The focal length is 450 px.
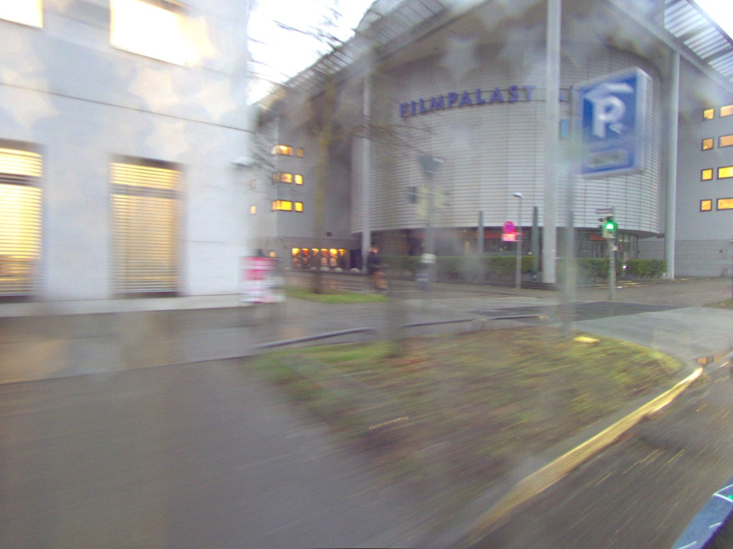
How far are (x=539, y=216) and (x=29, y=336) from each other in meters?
30.7

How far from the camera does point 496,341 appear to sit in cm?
711

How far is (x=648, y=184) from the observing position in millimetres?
34112

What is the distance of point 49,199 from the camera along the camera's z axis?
8.75 meters

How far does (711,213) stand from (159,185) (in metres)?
51.5

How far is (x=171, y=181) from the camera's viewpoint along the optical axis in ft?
33.6

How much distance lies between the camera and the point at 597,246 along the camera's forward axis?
34216 millimetres

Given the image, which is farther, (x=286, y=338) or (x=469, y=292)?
(x=469, y=292)

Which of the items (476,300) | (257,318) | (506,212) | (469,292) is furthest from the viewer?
(506,212)

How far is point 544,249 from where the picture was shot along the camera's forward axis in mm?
27365

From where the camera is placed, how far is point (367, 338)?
7.11 m

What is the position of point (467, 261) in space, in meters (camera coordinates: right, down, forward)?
(6.05, -0.75, 27.32)

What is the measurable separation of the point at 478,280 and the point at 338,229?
29.4 m

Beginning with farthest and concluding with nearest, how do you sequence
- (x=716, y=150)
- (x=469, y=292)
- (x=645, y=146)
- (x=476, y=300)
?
(x=716, y=150) > (x=469, y=292) > (x=476, y=300) > (x=645, y=146)

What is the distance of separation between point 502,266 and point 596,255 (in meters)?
7.18

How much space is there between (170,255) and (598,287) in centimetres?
2078

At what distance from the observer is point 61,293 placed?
350 inches

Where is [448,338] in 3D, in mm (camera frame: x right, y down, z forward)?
(1293, 966, 7165)

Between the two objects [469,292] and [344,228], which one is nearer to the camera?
[469,292]

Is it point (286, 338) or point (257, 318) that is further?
point (257, 318)

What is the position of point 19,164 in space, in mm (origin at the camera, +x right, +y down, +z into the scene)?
(-6614, -2030, 8606)

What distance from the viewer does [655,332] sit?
32.2 ft

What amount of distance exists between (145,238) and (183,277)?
48.6 inches
